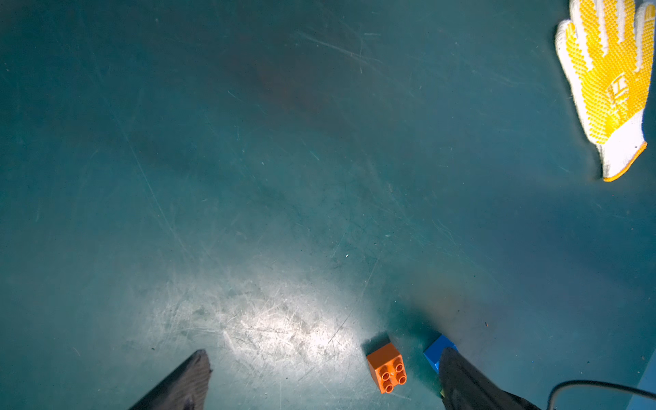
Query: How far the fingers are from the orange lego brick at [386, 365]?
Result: Roughly 0.174 metres
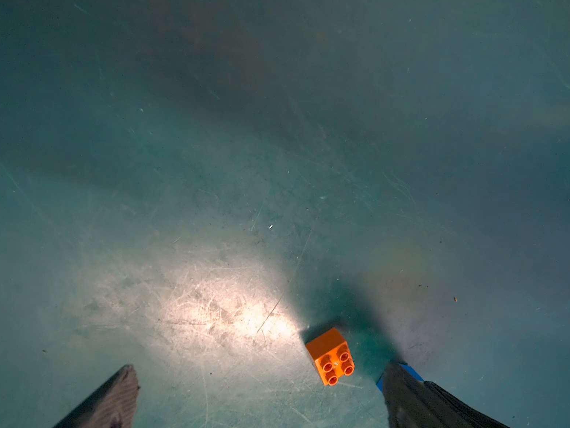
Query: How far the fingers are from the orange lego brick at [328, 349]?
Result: Roughly 0.135 metres
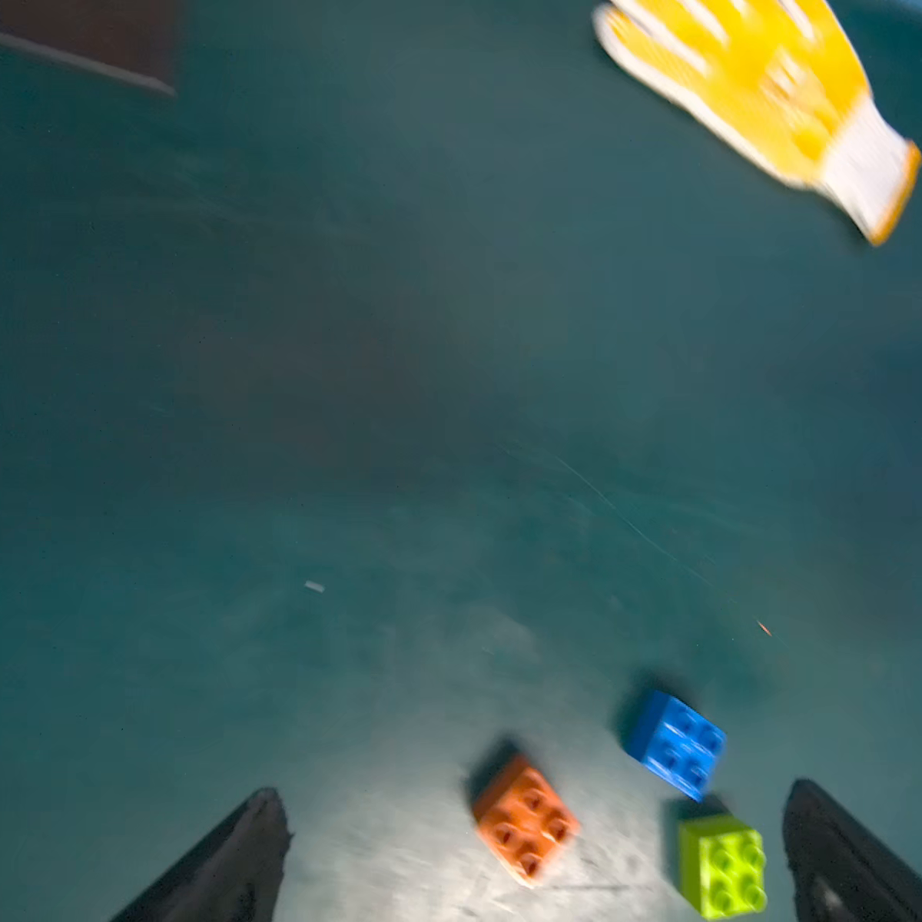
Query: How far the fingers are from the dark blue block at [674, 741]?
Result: Roughly 0.160 metres
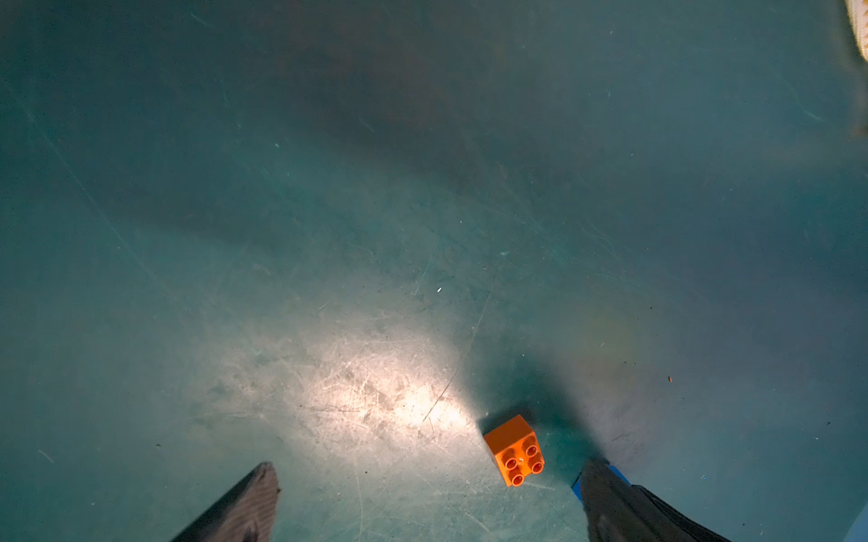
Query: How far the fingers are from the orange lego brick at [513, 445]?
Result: Roughly 0.134 metres
